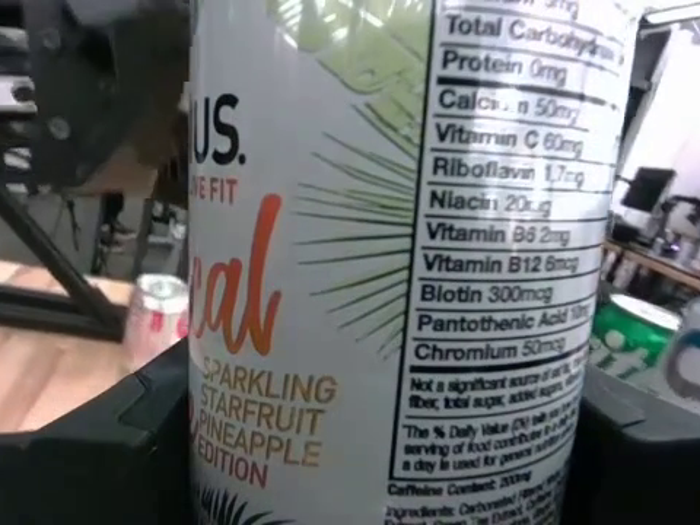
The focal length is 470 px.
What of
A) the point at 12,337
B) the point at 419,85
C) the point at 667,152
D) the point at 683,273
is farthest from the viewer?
the point at 667,152

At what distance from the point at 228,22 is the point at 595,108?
0.136 ft

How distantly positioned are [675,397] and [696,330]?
0.033m

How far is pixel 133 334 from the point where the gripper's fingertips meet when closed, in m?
0.437

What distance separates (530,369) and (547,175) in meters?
0.022

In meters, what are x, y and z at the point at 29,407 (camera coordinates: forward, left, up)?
(0.446, 0.316, -0.143)

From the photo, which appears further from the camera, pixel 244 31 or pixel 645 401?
pixel 645 401

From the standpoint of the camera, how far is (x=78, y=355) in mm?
548

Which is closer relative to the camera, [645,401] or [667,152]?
[645,401]

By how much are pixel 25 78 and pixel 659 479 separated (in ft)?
0.601

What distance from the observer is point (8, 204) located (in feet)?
1.606

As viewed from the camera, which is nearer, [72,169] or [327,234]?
[327,234]

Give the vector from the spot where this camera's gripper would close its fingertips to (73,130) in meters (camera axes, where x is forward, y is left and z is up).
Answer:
(0.023, 0.084, 0.056)

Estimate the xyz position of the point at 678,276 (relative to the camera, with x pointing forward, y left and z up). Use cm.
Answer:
(307.5, -204.3, -8.5)

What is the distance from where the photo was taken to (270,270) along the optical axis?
0.051m

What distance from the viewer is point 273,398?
5.3 centimetres

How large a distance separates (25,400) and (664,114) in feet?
14.873

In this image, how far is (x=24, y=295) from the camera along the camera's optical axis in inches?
23.31

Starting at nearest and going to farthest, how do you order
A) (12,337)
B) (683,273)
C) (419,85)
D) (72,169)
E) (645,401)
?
(419,85)
(645,401)
(72,169)
(12,337)
(683,273)

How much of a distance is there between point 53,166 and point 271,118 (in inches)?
4.72

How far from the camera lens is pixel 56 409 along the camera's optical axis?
1.494 ft

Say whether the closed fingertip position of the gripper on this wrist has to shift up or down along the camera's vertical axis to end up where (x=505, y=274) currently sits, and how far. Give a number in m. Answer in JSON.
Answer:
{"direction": "up", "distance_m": 0.016}

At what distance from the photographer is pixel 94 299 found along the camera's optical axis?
1.844ft

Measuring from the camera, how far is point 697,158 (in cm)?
369.4

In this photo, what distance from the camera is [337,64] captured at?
0.046m

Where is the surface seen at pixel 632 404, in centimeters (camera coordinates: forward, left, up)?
(6.8, -3.9, -2.0)

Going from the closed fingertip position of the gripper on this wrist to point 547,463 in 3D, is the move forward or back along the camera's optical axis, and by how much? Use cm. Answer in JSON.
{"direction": "back", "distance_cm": 5.0}
